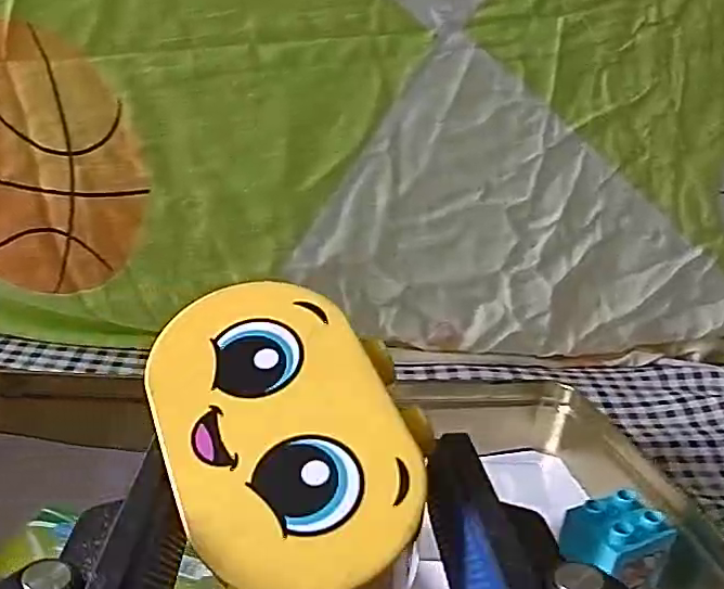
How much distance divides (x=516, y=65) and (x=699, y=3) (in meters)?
0.15

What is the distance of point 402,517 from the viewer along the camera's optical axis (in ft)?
0.31

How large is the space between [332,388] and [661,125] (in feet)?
1.26

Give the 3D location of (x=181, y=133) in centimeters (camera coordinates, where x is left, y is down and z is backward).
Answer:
(9.9, -8.8, -35.1)

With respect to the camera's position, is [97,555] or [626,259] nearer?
[97,555]

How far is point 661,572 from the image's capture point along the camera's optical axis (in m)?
0.24

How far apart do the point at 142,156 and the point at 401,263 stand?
0.541 feet

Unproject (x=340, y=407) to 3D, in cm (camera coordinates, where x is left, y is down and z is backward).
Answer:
(0.3, 1.8, -10.7)

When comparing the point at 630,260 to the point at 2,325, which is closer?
the point at 2,325

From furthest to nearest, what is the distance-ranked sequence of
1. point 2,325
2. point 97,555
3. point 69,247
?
point 2,325
point 69,247
point 97,555

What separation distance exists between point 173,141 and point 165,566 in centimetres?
29.8

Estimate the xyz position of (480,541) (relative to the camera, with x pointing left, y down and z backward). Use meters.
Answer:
(-0.017, 0.034, -0.087)

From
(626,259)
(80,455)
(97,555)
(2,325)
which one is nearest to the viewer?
(97,555)

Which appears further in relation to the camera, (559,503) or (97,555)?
(559,503)

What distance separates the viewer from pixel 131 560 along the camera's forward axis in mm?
80

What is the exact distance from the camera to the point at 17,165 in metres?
0.34

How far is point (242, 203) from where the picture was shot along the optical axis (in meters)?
0.37

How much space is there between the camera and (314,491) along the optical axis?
97mm

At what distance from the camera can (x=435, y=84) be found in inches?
14.59

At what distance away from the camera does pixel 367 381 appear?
11.0cm

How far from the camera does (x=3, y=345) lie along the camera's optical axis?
1.307 ft

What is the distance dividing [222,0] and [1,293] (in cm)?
22.7

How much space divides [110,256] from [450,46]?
0.23m
